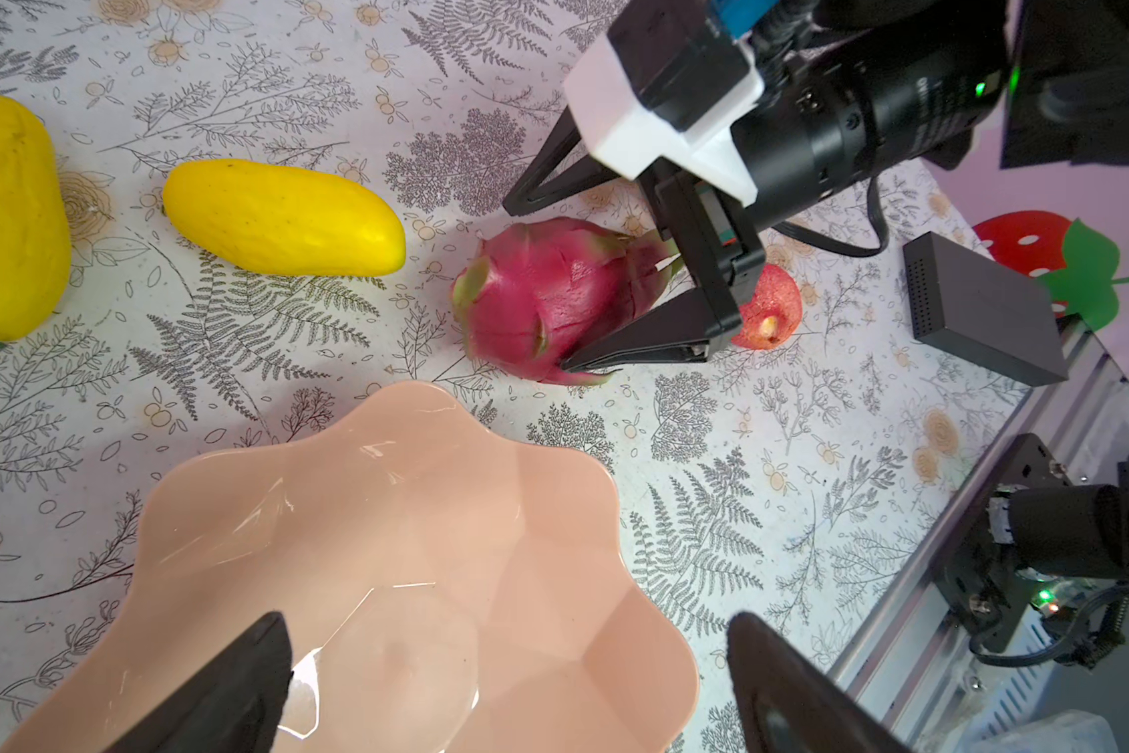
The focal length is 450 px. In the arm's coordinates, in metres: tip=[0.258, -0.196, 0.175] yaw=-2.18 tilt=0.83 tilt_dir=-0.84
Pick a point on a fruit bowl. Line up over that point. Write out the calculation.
Fruit bowl: pixel (427, 539)
Going straight down, the gripper lands at: (436, 582)
Error right in the image ≈ -0.008 m
Error up in the image ≈ 0.020 m
Image right, in the arm's axes = (cos(yaw), sin(yaw)) = (cos(-2.18), sin(-2.18)) = (-0.572, -0.820)
Image up, in the arm's axes = (-sin(yaw), cos(yaw)) = (0.820, -0.572)
Move = error right × image right + error up × image up = -0.008 × (-0.572, -0.820) + 0.020 × (0.820, -0.572) = (0.021, -0.005) m
Target = tip + move = (0.258, -0.196) + (0.021, -0.005) = (0.279, -0.201) m
Length of the move = √(0.021² + (-0.005)²) = 0.022 m
Lined up to begin with (within 0.02 m)? 0.022 ≥ 0.02, so no
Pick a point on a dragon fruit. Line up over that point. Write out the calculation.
Dragon fruit: pixel (560, 280)
Going straight down, the gripper lands at: (436, 582)
Error right in the image ≈ 0.041 m
Error up in the image ≈ 0.123 m
Image right, in the arm's axes = (cos(yaw), sin(yaw)) = (cos(-2.18), sin(-2.18)) = (-0.572, -0.820)
Image up, in the arm's axes = (-sin(yaw), cos(yaw)) = (0.820, -0.572)
Move = error right × image right + error up × image up = 0.041 × (-0.572, -0.820) + 0.123 × (0.820, -0.572) = (0.077, -0.104) m
Target = tip + move = (0.258, -0.196) + (0.077, -0.104) = (0.335, -0.300) m
Length of the move = √(0.077² + (-0.104)²) = 0.129 m
Lined up to begin with (within 0.02 m)? 0.129 ≥ 0.02, so no
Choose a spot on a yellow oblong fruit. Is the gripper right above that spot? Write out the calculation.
Yellow oblong fruit: pixel (293, 221)
Going straight down, the gripper lands at: (436, 582)
Error right in the image ≈ -0.086 m
Error up in the image ≈ 0.165 m
Image right, in the arm's axes = (cos(yaw), sin(yaw)) = (cos(-2.18), sin(-2.18)) = (-0.572, -0.820)
Image up, in the arm's axes = (-sin(yaw), cos(yaw)) = (0.820, -0.572)
Move = error right × image right + error up × image up = -0.086 × (-0.572, -0.820) + 0.165 × (0.820, -0.572) = (0.184, -0.024) m
Target = tip + move = (0.258, -0.196) + (0.184, -0.024) = (0.442, -0.220) m
Length of the move = √(0.184² + (-0.024)²) = 0.186 m
Lined up (within 0.02 m)? 0.186 ≥ 0.02, so no
